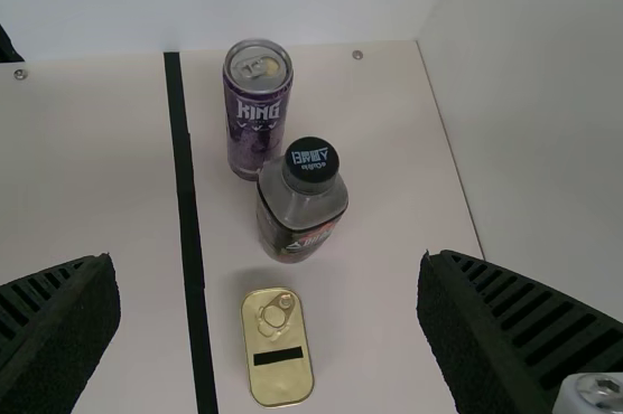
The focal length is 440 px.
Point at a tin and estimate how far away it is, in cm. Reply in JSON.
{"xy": [272, 318], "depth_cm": 39.1}
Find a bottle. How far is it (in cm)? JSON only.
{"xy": [303, 197], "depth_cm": 32.7}
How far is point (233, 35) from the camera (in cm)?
51.8
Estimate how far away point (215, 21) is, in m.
0.496
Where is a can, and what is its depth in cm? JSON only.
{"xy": [258, 72], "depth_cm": 34.9}
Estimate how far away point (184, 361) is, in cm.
41.2
